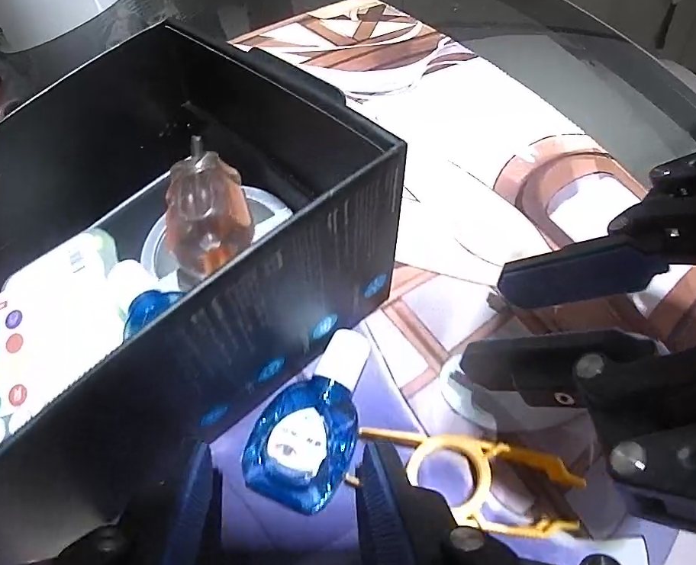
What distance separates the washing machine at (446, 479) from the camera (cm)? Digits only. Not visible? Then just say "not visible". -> not visible
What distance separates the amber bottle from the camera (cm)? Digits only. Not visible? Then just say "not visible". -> 12.8
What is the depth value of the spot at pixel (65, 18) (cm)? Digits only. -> 31.5
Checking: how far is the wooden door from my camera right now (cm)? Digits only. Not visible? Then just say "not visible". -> not visible
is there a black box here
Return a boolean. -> true
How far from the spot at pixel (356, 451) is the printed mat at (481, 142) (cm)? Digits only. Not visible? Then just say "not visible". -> 15.6
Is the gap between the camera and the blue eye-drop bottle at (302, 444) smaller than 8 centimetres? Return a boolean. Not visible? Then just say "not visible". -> false
